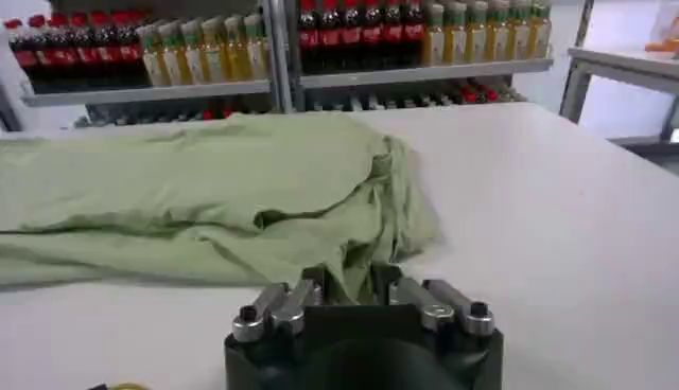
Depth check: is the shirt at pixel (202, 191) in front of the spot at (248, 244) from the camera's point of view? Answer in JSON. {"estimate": false}
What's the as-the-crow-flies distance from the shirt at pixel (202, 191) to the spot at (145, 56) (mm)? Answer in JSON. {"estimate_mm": 1124}
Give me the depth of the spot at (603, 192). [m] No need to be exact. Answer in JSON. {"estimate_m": 0.31}
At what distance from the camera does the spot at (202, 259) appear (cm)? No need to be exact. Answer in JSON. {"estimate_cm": 25}
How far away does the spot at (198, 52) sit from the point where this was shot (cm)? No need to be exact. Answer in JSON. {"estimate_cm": 120}
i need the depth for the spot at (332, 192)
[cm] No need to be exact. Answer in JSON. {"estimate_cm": 32}
